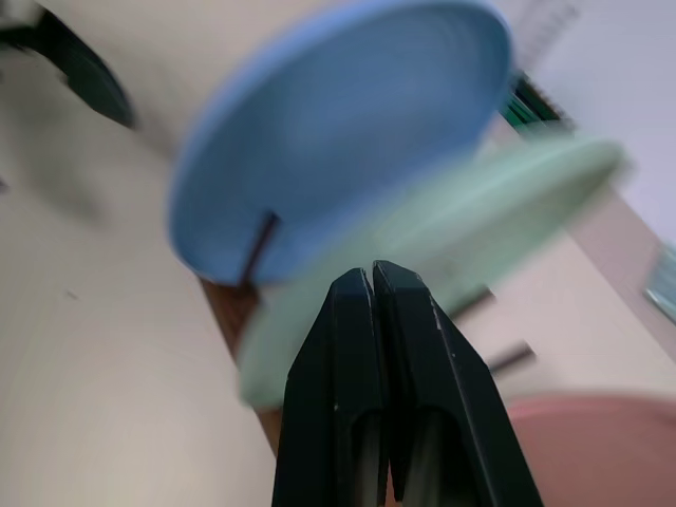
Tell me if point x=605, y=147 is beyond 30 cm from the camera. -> no
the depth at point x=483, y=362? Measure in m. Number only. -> 0.066
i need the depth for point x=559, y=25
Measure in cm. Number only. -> 61.8
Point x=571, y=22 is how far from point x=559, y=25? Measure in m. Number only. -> 0.018
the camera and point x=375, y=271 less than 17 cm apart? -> yes
